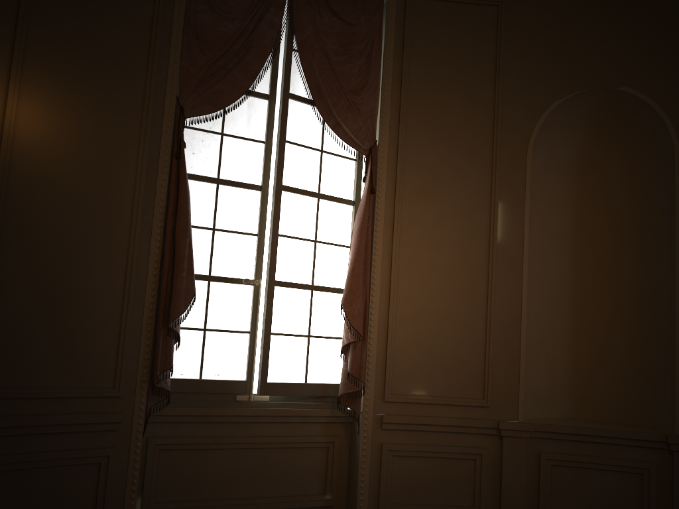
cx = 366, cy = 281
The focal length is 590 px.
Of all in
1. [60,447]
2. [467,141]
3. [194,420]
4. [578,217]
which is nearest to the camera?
[60,447]

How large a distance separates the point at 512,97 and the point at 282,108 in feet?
5.18

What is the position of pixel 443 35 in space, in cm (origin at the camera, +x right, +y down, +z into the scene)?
(54, -171, 408)

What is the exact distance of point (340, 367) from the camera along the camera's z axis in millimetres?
3966

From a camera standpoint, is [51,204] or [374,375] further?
[374,375]

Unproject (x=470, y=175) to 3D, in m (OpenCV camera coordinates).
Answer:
(0.70, -0.72, 3.99)

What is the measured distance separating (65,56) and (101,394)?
1757mm

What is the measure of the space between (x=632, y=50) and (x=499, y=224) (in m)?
1.48

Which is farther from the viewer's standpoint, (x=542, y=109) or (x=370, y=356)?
(x=542, y=109)

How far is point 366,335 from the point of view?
3713 mm

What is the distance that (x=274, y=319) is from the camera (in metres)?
3.71

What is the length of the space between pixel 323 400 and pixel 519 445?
1296 mm

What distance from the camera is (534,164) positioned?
13.7ft

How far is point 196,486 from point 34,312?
140cm

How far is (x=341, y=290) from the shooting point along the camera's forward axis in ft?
13.1

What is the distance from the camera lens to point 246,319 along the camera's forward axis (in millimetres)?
3744

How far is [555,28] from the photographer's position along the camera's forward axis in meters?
4.08

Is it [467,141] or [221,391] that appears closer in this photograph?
[221,391]

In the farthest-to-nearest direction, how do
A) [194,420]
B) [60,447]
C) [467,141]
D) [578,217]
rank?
[578,217] → [467,141] → [194,420] → [60,447]

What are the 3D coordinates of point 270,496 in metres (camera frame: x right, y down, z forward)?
(-0.61, 1.36, 3.72)

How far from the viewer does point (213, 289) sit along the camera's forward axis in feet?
12.0

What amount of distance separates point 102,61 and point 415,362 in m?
2.53

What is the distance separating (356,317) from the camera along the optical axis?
3689 millimetres
